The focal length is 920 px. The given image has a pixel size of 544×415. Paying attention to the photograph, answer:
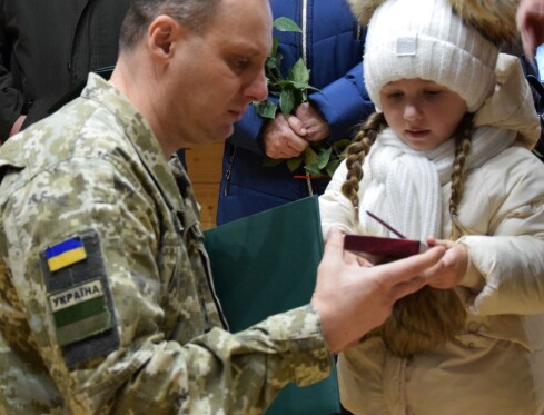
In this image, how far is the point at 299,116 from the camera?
8.13ft

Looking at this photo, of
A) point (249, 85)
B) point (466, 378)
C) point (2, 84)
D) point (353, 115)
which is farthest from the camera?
point (2, 84)

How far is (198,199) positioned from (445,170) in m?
1.74

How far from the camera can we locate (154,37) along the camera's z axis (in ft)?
4.80

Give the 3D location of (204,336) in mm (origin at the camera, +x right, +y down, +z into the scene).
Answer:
(-95, 181, 1301)

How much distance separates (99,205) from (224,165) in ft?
4.75

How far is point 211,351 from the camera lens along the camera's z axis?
127 cm

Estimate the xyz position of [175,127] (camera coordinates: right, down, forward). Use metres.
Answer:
(-0.16, -0.13, 1.52)

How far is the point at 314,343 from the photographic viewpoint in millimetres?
1281

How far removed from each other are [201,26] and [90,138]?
11.2 inches

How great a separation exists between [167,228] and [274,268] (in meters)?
0.26

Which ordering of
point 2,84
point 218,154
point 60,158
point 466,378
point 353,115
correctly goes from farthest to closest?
point 218,154 → point 2,84 → point 353,115 → point 466,378 → point 60,158

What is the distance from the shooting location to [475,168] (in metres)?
1.91

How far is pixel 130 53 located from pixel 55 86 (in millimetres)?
1468

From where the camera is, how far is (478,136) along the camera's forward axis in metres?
1.92

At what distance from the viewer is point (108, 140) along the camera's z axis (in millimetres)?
1315

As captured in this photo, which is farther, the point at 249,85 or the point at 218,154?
the point at 218,154

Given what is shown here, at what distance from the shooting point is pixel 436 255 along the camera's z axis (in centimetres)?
144

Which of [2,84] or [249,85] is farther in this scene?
[2,84]

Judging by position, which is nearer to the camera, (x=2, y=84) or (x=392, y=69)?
(x=392, y=69)

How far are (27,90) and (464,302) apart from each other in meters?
1.72

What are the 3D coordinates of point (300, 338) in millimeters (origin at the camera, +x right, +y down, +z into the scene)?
(40, 181, 1279)

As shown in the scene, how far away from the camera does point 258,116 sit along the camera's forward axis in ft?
8.05
